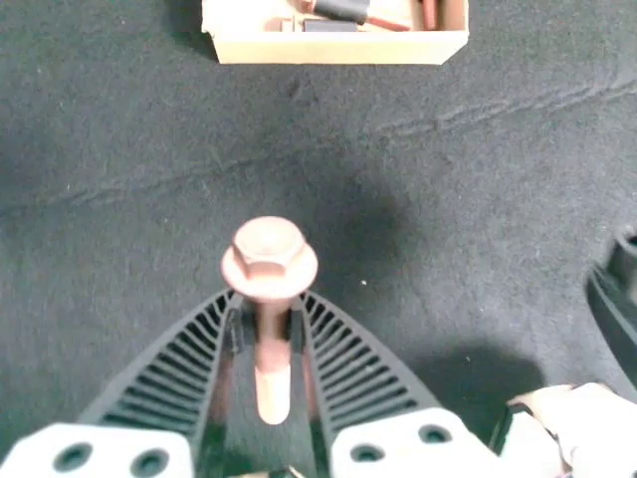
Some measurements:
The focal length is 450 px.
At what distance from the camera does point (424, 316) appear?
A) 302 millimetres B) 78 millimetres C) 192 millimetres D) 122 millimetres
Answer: A
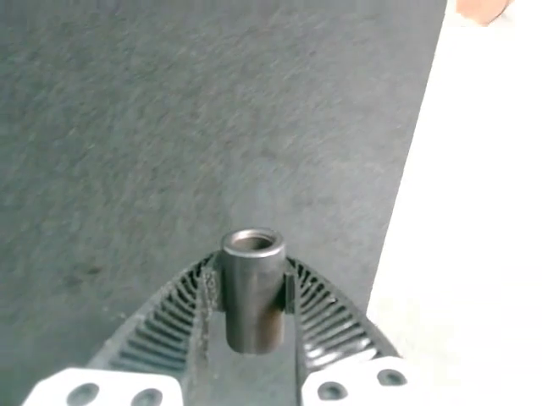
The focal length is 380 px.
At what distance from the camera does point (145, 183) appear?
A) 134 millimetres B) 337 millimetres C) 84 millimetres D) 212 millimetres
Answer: D
